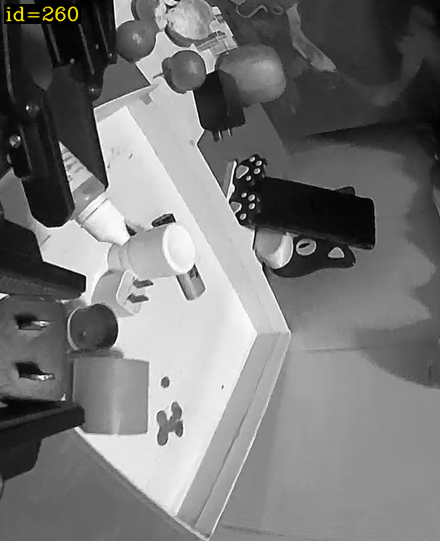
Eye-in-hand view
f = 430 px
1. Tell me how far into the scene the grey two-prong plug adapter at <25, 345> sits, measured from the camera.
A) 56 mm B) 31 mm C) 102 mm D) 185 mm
C)
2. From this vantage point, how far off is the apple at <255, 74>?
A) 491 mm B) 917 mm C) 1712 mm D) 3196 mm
A)
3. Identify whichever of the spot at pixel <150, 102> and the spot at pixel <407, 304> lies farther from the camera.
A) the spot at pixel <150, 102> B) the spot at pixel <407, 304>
B)
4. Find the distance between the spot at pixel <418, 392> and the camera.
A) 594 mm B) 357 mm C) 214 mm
B)
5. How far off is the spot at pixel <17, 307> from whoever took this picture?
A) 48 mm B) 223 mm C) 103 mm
C)
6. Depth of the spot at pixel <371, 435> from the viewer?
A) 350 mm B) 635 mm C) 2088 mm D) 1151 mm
A)
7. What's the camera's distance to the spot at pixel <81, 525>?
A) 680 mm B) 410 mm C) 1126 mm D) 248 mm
D)
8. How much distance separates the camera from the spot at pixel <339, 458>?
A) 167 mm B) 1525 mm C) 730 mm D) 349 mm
D)
